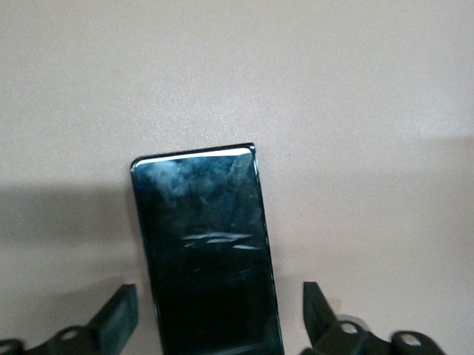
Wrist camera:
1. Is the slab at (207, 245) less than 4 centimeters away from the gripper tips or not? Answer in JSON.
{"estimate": true}
